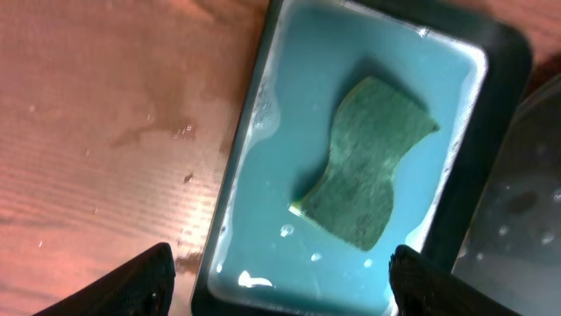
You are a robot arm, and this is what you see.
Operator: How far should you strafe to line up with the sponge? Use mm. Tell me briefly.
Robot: Estimate: 64 millimeters right.
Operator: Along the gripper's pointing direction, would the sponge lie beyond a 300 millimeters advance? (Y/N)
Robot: N
